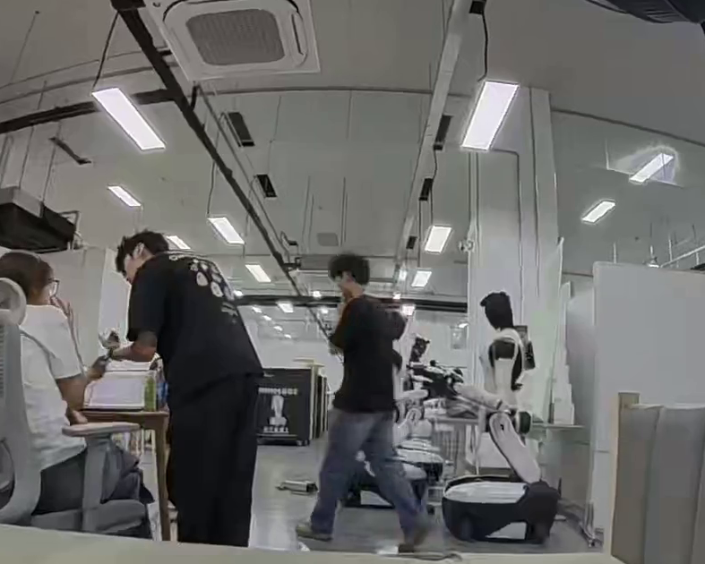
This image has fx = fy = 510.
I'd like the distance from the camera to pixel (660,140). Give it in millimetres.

6776

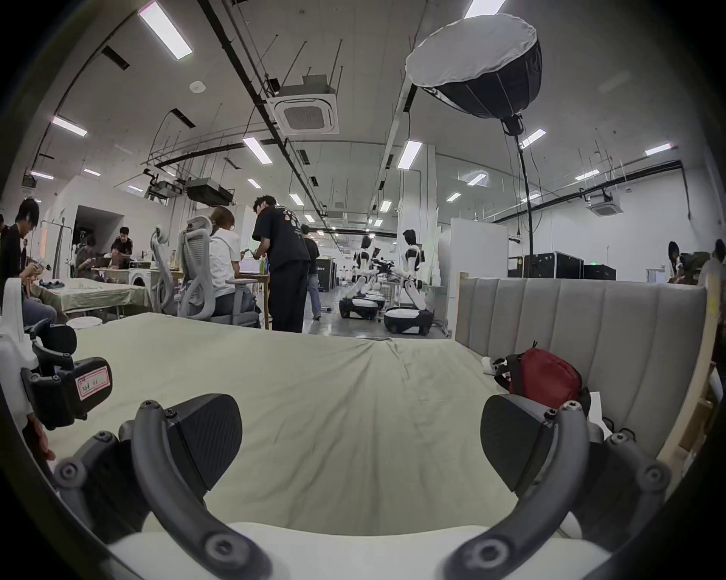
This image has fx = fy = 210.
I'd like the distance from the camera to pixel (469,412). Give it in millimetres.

441

